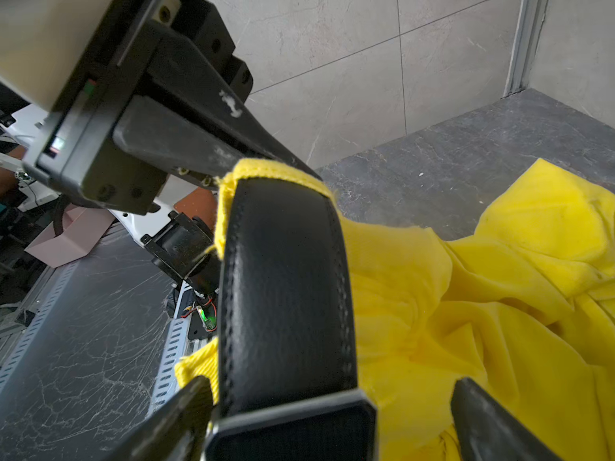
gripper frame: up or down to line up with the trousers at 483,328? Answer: down
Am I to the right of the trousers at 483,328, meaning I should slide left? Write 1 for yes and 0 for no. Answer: 0
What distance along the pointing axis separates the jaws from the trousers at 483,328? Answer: 131 mm
